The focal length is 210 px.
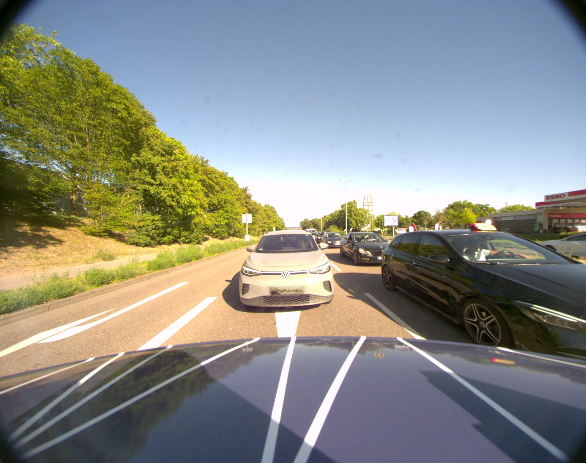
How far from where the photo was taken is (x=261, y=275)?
12.3ft

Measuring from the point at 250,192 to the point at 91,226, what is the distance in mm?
32906

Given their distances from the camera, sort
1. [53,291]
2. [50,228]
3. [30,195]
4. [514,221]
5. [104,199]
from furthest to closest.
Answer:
1. [514,221]
2. [104,199]
3. [50,228]
4. [30,195]
5. [53,291]

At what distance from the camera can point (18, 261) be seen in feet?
26.9

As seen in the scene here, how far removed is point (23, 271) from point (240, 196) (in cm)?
3320

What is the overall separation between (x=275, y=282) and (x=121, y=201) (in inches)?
737

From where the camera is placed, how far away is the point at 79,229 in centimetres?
1255

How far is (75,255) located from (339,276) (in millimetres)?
12810

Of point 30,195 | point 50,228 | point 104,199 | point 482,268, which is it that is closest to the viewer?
point 482,268

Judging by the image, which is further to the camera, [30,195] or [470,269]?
[30,195]

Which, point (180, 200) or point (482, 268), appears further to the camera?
point (180, 200)

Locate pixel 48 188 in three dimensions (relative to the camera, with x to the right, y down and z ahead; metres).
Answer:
(-12.41, -2.30, 10.39)

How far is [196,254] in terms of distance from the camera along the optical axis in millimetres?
11719

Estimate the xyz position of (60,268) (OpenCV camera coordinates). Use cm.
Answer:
(-980, 145, 862)

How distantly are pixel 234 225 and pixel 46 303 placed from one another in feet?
95.8

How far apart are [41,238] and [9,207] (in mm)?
2756

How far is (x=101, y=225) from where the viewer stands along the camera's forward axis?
13.1 m

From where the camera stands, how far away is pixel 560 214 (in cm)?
3455

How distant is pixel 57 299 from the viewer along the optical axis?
4.73 metres

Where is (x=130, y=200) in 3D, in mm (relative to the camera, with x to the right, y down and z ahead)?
(-13094, -2655, 16480)

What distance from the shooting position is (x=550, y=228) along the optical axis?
3497 cm

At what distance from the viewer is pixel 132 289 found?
6796 mm

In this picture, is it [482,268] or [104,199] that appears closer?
[482,268]
